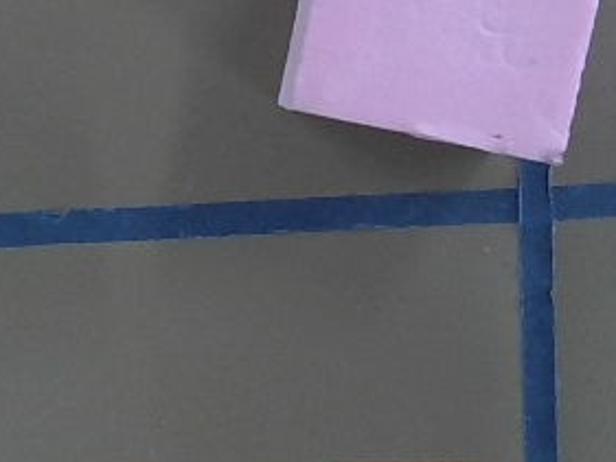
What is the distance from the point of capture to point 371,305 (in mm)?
290

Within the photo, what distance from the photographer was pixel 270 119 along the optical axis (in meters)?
0.28

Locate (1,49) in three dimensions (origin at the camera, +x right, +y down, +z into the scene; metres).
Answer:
(-0.084, -0.050, 0.273)

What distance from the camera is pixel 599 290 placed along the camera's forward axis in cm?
29.5

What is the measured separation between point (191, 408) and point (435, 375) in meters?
0.07

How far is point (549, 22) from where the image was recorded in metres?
0.22

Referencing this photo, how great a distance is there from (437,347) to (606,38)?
9.8 cm

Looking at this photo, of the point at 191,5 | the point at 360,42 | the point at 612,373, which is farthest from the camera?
the point at 612,373

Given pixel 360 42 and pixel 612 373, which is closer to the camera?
pixel 360 42

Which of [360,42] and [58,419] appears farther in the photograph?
[58,419]

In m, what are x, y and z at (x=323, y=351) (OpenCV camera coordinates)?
(0.004, 0.034, 0.291)

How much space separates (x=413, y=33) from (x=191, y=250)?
9.6 centimetres

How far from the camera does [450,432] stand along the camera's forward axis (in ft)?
0.97

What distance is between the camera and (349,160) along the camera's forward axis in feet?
0.93

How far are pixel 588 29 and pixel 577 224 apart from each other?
3.15 inches

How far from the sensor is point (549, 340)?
295 millimetres

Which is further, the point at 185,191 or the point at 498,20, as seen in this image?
the point at 185,191

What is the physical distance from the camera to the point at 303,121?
0.924 ft

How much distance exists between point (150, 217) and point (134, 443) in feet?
0.21

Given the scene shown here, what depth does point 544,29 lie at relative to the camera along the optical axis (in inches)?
8.83

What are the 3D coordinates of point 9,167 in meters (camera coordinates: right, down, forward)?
(-0.082, -0.017, 0.277)

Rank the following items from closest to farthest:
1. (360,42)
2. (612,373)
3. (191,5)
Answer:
(360,42) → (191,5) → (612,373)

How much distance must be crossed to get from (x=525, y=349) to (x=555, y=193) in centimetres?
4.5
